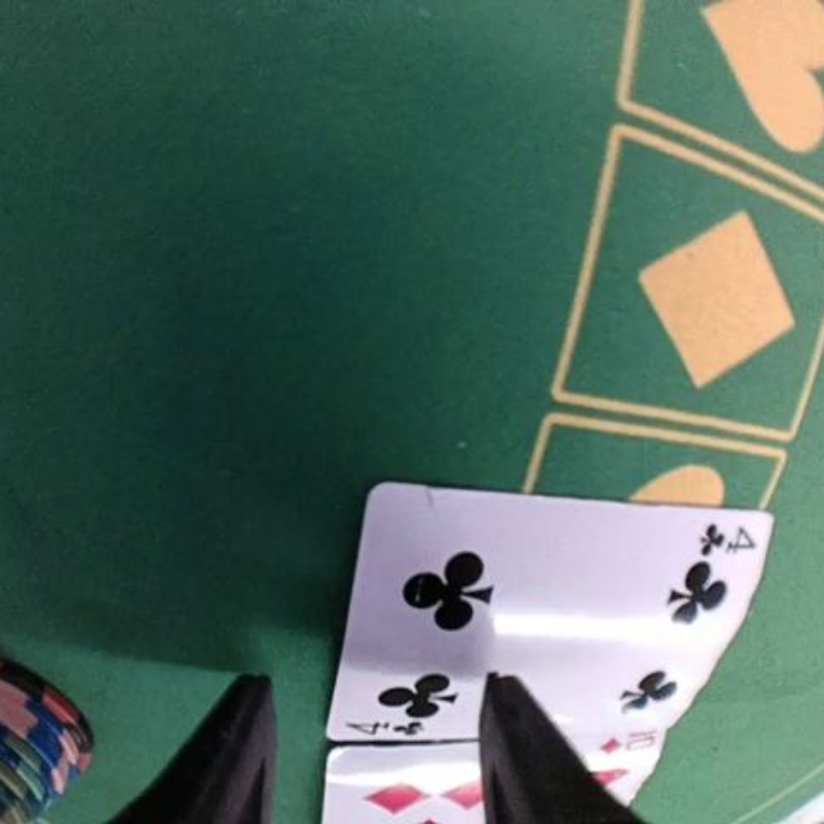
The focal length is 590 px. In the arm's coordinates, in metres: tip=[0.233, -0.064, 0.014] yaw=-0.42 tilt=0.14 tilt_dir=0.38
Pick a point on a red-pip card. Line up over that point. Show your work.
Red-pip card: pixel (407, 804)
Where the gripper would land: (374, 674)
Error right in the image ~ 0.007 m
Error up in the image ~ -0.045 m
Image right, in the arm's axes = (cos(yaw), sin(yaw)) = (cos(-0.42), sin(-0.42)) = (0.913, -0.408)
Image up, in the arm's axes = (-sin(yaw), cos(yaw)) = (0.408, 0.913)
Move = error right * image right + error up * image up = 0.007 * (0.913, -0.408) + (-0.045) * (0.408, 0.913) = (-0.012, -0.044) m
Target = tip + move = (0.233, -0.064) + (-0.012, -0.044) = (0.221, -0.108) m
Length of the move = sqrt((-0.012)**2 + (-0.044)**2) = 0.046 m
Already lined up (within 0.02 m)? 0.046 >= 0.02, so no
